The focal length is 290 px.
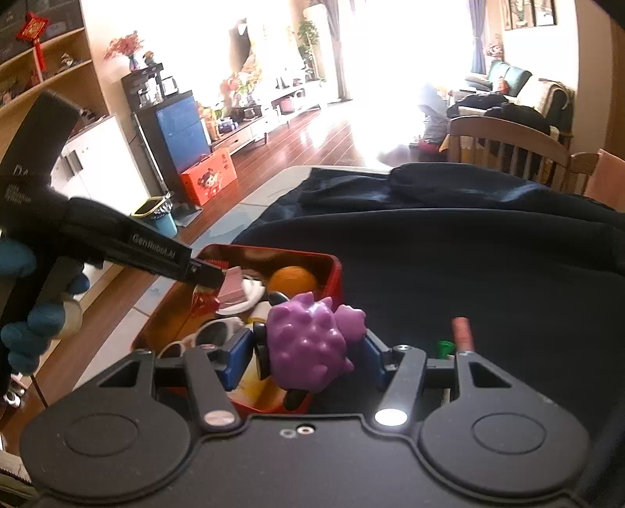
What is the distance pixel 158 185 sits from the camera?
205.3 centimetres

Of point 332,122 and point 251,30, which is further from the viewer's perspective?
point 332,122

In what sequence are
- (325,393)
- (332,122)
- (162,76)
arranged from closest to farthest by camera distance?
(325,393)
(162,76)
(332,122)

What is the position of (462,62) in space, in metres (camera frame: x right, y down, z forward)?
(2.389, -3.112, 3.144)

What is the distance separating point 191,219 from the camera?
6.771 ft

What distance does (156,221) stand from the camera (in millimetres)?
1773

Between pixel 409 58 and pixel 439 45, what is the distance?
0.542 m

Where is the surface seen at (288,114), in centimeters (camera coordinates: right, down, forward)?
(-22.8, -194.0, 336.5)

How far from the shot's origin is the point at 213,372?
0.076m

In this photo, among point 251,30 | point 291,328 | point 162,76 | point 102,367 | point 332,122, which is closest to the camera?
point 291,328

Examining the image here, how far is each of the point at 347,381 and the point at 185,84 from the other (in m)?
2.826

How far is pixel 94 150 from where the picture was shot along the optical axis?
4.597ft

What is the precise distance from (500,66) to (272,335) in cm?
423.7

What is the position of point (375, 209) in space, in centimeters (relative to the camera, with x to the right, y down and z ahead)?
(11.3, -9.4, 46.4)

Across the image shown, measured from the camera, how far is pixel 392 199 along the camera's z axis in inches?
18.72

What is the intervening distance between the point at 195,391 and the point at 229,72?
3.457 metres

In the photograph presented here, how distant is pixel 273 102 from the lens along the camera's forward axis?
3.235 m

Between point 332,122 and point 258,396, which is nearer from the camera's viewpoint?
point 258,396

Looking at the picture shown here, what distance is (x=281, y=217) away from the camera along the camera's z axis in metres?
0.498

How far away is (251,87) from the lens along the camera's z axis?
285.4 cm

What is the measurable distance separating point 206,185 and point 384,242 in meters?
2.128

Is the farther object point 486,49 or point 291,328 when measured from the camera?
point 486,49

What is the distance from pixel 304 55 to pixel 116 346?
14.933 ft
